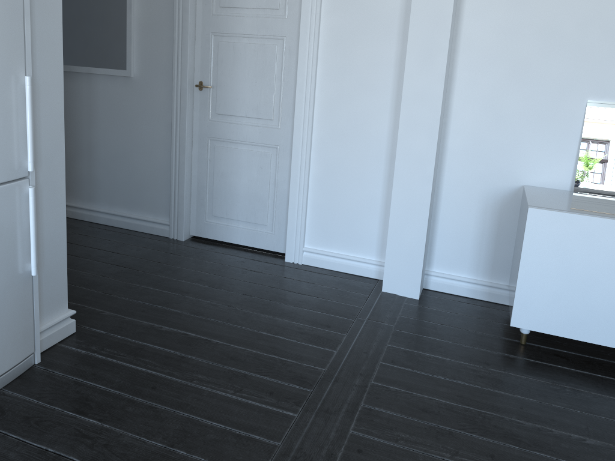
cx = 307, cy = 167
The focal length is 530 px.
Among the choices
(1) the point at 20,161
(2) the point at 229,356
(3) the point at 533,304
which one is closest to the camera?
(1) the point at 20,161

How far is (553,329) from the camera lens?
101 inches

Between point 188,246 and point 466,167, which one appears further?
point 188,246

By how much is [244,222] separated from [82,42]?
1.78 meters

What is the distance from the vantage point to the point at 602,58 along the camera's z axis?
9.18ft

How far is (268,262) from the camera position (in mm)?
3552

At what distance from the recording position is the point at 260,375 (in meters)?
2.27

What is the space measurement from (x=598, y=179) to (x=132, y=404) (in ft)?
8.32

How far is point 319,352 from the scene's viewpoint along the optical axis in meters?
2.49

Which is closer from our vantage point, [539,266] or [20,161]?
[20,161]

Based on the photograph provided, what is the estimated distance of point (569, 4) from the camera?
2.81m

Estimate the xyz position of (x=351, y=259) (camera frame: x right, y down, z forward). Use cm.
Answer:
(28, 59, 343)

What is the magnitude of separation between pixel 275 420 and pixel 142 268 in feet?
5.35

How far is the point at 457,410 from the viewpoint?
2.13 metres

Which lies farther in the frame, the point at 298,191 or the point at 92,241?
the point at 92,241

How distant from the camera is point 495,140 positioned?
3.04 meters

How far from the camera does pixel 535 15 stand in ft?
9.42

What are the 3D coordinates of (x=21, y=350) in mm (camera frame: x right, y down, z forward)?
(-1158, 742, 2139)

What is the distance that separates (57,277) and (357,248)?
1.79 m

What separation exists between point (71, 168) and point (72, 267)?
1.14 m

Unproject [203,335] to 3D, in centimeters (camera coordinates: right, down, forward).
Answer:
(-51, 82, 256)

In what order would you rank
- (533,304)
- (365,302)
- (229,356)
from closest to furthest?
(229,356)
(533,304)
(365,302)

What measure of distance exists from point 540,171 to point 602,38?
77 centimetres
